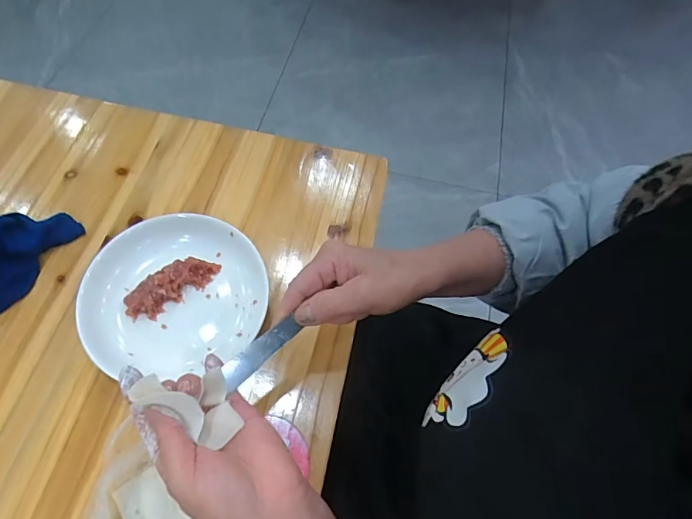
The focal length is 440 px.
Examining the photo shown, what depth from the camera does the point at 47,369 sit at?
38.3 centimetres

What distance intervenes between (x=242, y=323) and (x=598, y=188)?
342mm

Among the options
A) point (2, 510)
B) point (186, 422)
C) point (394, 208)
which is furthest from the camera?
point (394, 208)

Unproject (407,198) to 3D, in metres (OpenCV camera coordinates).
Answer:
(0.177, -0.180, 1.330)

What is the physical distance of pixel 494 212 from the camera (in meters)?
0.419

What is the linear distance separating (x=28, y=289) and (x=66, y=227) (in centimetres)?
7.4

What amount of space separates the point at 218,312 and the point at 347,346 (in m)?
0.129

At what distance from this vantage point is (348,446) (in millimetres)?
491

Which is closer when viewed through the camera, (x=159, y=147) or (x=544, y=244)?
(x=544, y=244)

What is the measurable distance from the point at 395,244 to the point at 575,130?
2.420 ft

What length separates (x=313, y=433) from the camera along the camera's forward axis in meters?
0.387

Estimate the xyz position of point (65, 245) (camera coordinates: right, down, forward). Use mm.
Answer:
(-301, -15, 443)

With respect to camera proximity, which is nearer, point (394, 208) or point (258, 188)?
point (258, 188)

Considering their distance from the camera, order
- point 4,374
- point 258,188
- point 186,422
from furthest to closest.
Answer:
point 258,188
point 4,374
point 186,422

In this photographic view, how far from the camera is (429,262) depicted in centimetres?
36.5

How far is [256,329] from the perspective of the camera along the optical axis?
0.400 meters

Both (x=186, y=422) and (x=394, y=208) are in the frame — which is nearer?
(x=186, y=422)

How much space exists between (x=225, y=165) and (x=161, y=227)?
4.87 inches

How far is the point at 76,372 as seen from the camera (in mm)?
382

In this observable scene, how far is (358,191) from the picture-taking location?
0.503 m

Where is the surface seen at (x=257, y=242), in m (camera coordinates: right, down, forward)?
(-0.100, -0.020, 0.483)

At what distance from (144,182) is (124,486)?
1.063ft

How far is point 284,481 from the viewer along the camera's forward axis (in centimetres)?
26.3
